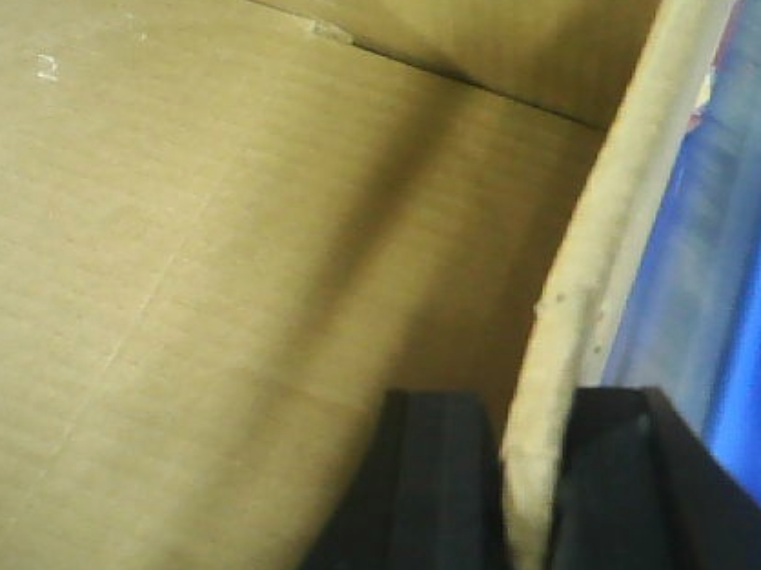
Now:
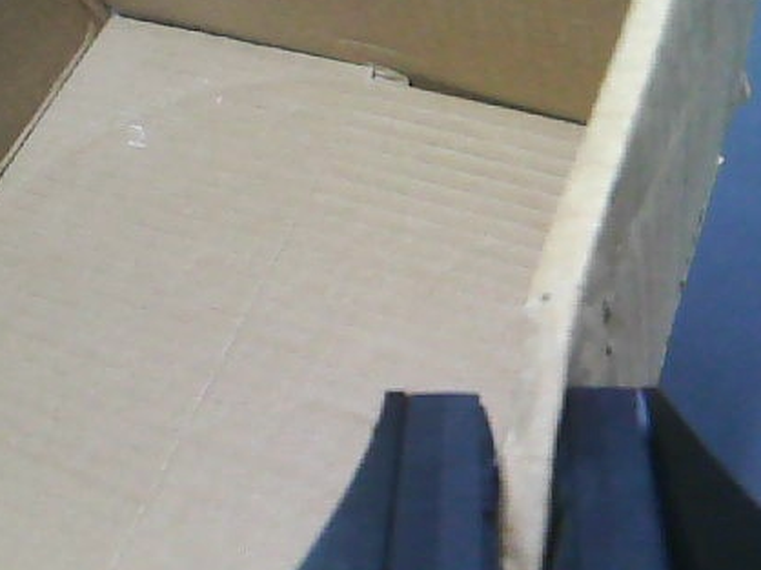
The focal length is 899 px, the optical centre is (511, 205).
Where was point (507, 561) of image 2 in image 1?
moved
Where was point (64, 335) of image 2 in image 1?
out of view
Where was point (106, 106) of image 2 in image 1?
[13, 26]
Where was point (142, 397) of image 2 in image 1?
[50, 360]
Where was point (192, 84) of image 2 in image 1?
[111, 9]
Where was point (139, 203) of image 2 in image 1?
[49, 140]
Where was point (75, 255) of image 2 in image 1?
out of view
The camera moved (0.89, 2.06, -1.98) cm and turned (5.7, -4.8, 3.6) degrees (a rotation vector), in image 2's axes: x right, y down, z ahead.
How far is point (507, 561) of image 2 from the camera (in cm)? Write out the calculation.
Same point in image 1: it moved, so can't triangulate
Estimated depth: about 8.5 cm
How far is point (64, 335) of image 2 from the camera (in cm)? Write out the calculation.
Same point in image 1: out of view, so can't triangulate
Estimated depth: about 33.5 cm
